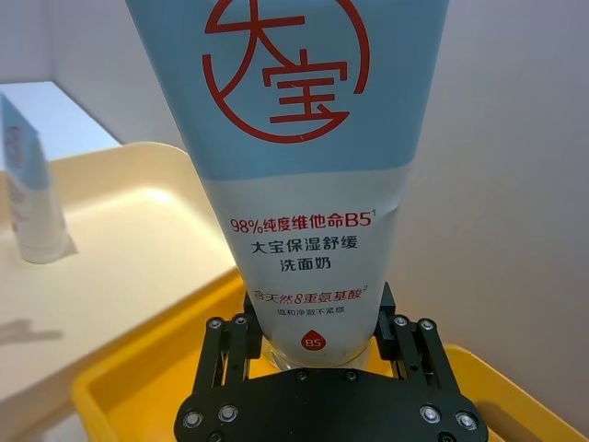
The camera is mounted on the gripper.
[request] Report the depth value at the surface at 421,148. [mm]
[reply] 293 mm or so.
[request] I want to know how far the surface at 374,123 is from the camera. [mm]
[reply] Roughly 82 mm.
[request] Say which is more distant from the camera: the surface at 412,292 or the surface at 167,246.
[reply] The surface at 167,246 sits farther back.
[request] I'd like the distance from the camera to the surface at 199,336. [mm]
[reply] The camera is 362 mm from the surface at 199,336.
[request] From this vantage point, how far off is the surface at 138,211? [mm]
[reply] Around 500 mm.
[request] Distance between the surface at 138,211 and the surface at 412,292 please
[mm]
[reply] About 373 mm, straight-line.
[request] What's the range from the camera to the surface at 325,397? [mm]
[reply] 111 mm or so.
